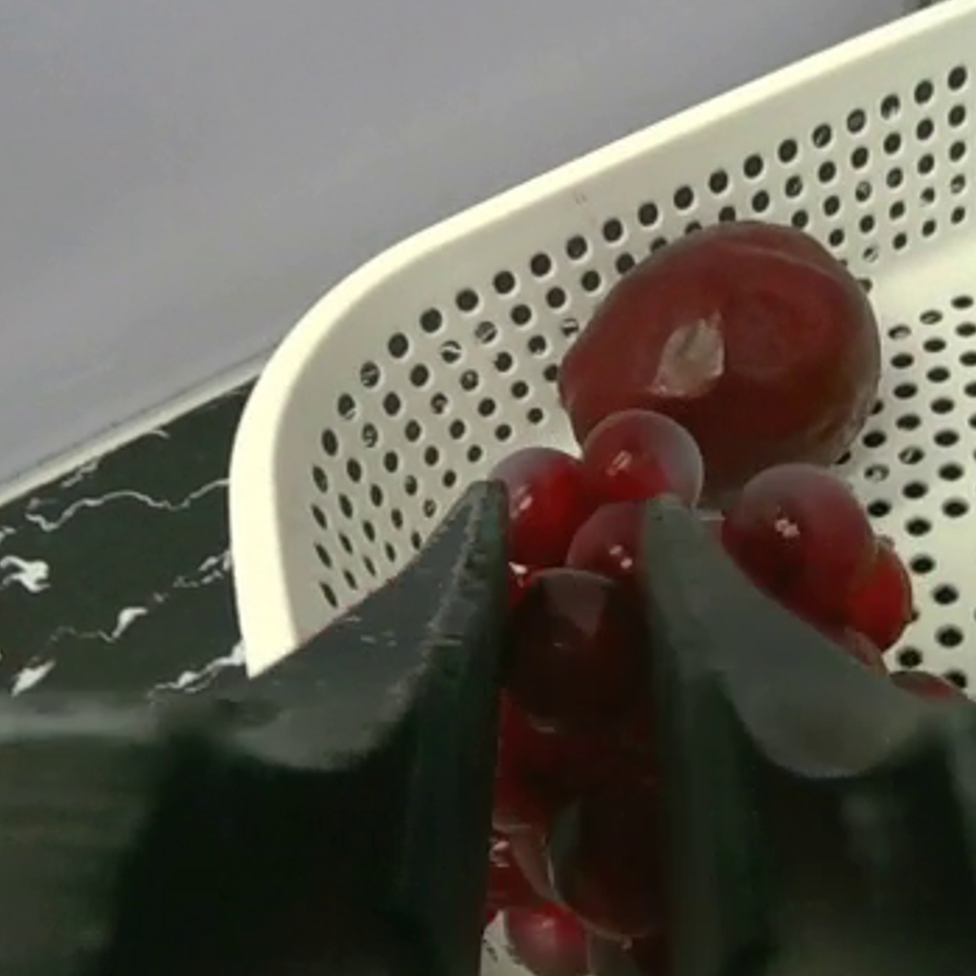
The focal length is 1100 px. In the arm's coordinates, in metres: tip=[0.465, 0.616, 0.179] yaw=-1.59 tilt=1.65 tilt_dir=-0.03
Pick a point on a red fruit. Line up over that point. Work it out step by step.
Red fruit: pixel (641, 454)
Going straight down, the gripper lands at: (574, 518)
Offset right in the image ≈ 0.010 m
Offset up in the image ≈ 0.008 m
Image right, in the arm's axes = (cos(yaw), sin(yaw)) = (cos(-1.59), sin(-1.59)) = (-0.019, -1.000)
Image up, in the arm's axes = (-sin(yaw), cos(yaw)) = (1.000, -0.019)
Move = offset right * image right + offset up * image up = 0.010 * (-0.019, -1.000) + 0.008 * (1.000, -0.019) = (0.008, -0.010) m
New position = tip + move = (0.465, 0.616) + (0.008, -0.010) = (0.473, 0.606) m
Length of the move = sqrt(0.008^2 + (-0.010)^2) = 0.013 m
Already lined up (within 0.02 m)? 0.013 < 0.02, so yes
